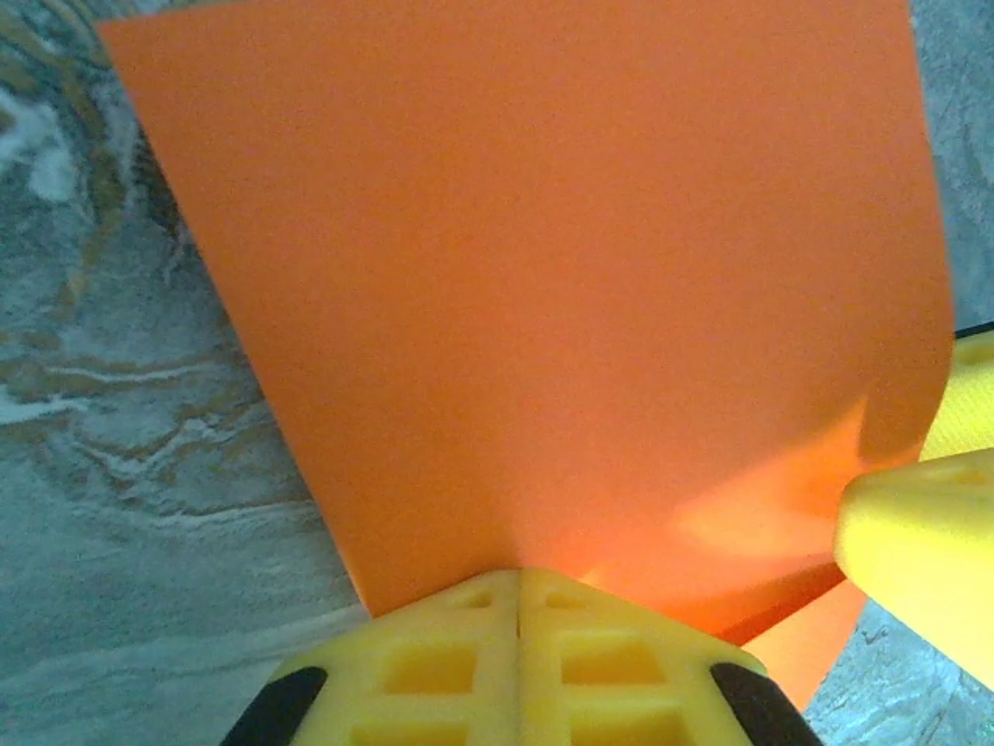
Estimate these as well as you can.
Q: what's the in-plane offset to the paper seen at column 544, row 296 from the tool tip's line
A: right: 0.4 cm / up: 4.7 cm
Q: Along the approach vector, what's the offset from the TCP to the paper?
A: 0.6 cm
